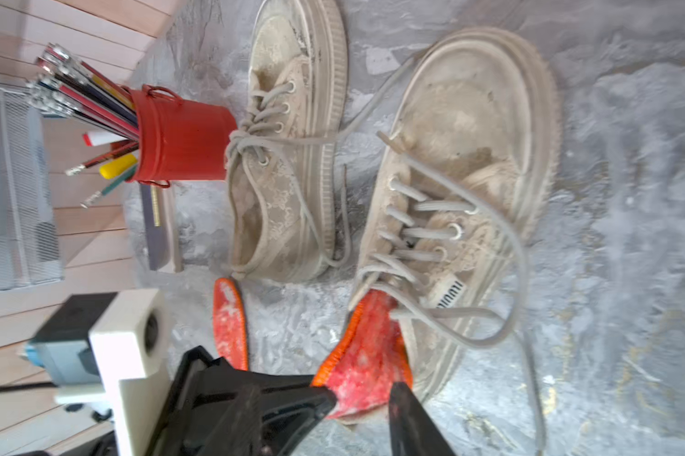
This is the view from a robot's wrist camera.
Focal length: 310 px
Input: In image space from the wrist cam, does the gripper go up or down toward the shoe @ 281,147?
Output: up
Input: which way to nudge the arm for the orange-red insole @ 367,363, left or right
Output: right
Input: Along the gripper's pointing direction, how far is the fingertip plane from the orange-red insole @ 367,363 in inches? Number only.
Output: 2.4
Input: How far forward, along the gripper's axis, is the shoe @ 281,147 from the tips of the jaws in inches? Number only.
Output: 6.9
Input: To grab the shoe @ 281,147, do I steer left or right?
Output: left
